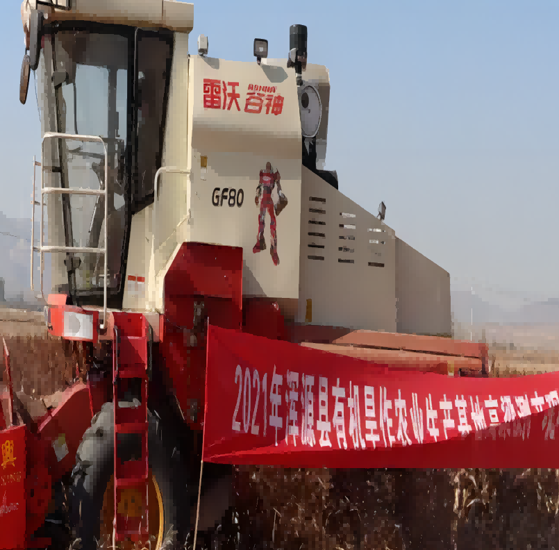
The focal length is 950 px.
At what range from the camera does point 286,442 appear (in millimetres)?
5146

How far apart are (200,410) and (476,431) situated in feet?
5.35

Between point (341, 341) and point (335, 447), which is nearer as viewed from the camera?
point (335, 447)

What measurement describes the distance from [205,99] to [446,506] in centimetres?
382

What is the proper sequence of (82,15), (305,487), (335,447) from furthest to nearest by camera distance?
(305,487)
(82,15)
(335,447)

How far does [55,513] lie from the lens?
5.85 metres

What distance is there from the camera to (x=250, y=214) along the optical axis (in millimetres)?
6092

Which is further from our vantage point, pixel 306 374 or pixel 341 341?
pixel 341 341

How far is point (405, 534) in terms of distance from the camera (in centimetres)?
716

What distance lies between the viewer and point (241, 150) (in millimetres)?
6080

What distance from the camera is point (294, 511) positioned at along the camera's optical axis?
7052 mm

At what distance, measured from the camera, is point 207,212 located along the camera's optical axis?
19.7ft

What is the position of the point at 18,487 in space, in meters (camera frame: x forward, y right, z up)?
(5.41, -1.48, -1.20)

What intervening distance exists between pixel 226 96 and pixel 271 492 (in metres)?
2.93

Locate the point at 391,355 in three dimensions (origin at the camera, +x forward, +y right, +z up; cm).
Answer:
(610, 70, -50)

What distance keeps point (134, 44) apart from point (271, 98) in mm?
1040

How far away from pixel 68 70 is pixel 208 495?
297cm

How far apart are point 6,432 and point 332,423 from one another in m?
1.83

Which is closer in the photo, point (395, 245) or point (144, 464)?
point (144, 464)

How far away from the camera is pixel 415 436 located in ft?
17.5

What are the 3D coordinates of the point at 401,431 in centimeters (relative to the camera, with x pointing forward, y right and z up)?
(534, 66, -85)

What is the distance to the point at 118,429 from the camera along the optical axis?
5593mm

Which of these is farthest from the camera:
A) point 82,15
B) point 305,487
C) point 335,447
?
point 305,487
